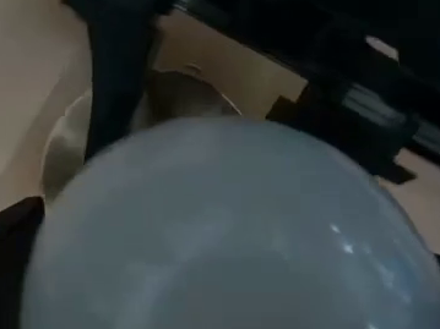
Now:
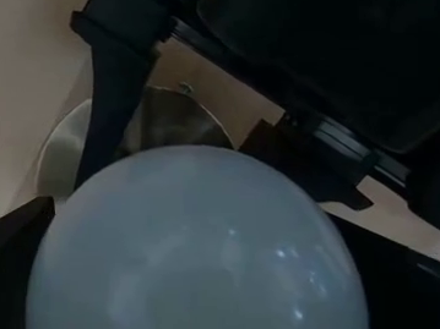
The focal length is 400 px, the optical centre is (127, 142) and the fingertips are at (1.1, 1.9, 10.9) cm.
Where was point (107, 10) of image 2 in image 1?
out of view
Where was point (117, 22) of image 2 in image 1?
out of view
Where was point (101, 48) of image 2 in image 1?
[98, 21]
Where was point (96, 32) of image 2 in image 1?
[91, 5]
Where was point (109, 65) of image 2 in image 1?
[108, 39]
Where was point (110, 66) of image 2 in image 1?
[110, 40]
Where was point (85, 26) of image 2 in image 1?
out of view
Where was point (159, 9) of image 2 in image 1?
out of view
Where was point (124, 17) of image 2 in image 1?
out of view
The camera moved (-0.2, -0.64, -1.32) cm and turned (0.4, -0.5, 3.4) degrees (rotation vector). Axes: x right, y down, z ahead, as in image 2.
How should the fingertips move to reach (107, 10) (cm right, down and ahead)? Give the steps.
Match in image 1: out of view, so can't triangulate
Depth ≈ 12.2 cm
Right of the camera = (x - centre x) × depth / focal length = (107 - 127) × 12.2 / 400 = -0.6 cm
Down from the camera = (y - centre y) × depth / focal length = (10 - 142) × 12.2 / 400 = -4.0 cm
Offset = (right, down, depth) - fingertips = (-0.6, -4.0, 12.2) - (1.1, 1.9, 10.9) = (-1.7, -5.9, 1.3) cm
Is that point where the fingertips would close? no
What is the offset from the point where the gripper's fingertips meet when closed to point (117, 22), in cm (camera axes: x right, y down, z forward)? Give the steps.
Match in image 1: out of view, so can't triangulate
Depth ≈ 12.3 cm
Right of the camera = (x - centre x) × depth / focal length = (117 - 127) × 12.3 / 400 = -0.3 cm
Down from the camera = (y - centre y) × depth / focal length = (22 - 142) × 12.3 / 400 = -3.7 cm
Offset = (right, down, depth) - fingertips = (-0.3, -3.7, 12.3) - (1.1, 1.9, 10.9) = (-1.4, -5.6, 1.4) cm
Is that point where the fingertips would close? no
